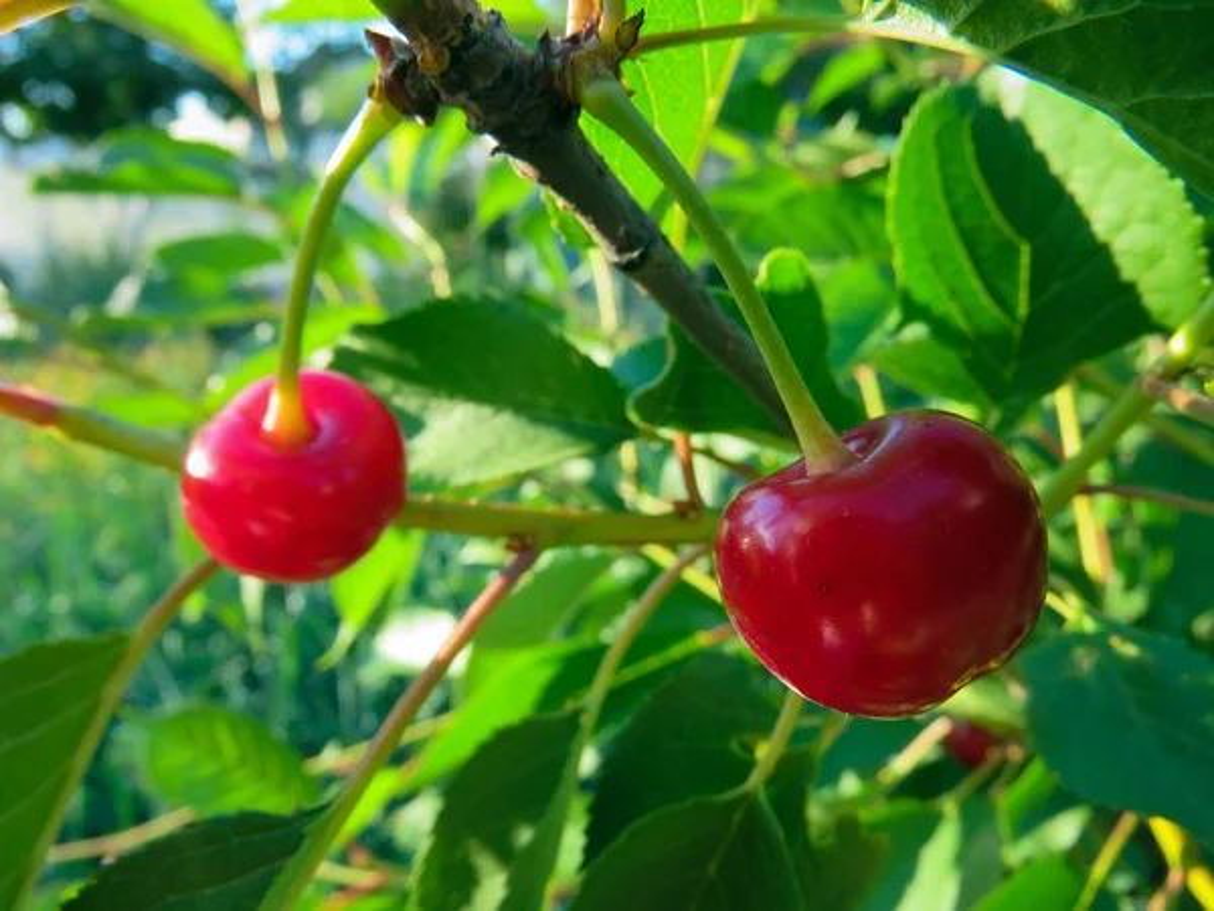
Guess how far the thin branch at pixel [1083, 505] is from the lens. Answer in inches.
About 7.6 inches.
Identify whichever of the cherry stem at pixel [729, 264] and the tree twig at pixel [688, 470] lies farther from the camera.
The tree twig, I'd say.
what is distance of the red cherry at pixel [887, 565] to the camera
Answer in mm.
107 millimetres, roughly.
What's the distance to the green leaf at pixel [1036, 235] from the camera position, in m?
Around 0.144 metres.
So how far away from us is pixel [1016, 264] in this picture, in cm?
It's 14.5 centimetres away.
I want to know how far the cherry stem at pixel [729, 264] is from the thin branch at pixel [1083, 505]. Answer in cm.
~9.7 centimetres
